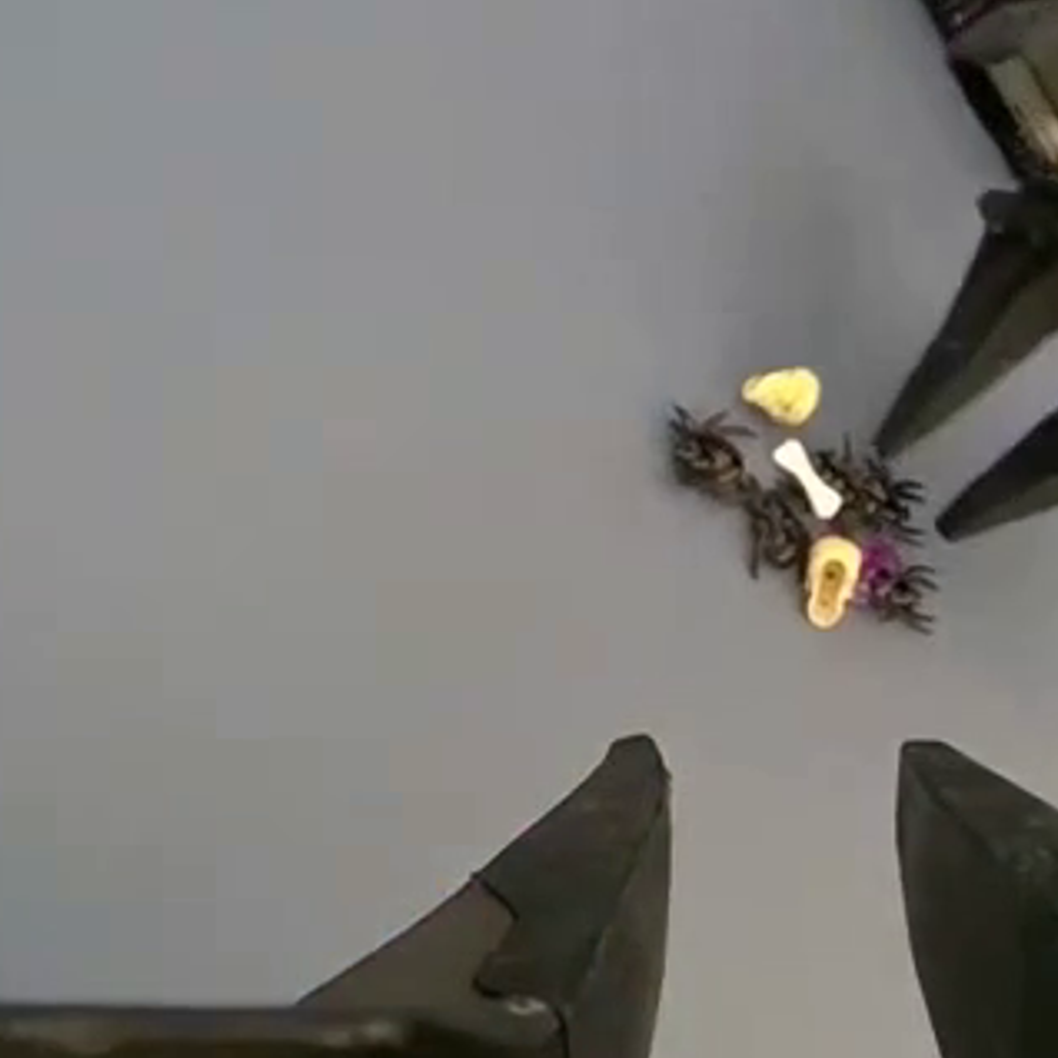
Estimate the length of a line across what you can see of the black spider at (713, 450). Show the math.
Real size: about 2.4 cm
Edge pixels: (713, 414), (713, 497)
Size in pixels = 497 - 414 = 83 px
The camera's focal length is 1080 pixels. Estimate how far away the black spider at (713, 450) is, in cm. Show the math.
Distance = focal length * real size / size in pixels = 1080 * 2.4 / 83 = 31.2 cm
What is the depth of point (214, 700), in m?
0.201
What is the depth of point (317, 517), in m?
0.220
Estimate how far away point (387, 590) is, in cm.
22.6
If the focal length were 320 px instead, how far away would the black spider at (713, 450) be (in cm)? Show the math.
Distance = focal length * real size / size in pixels = 320 * 2.4 / 83 = 9.3 cm
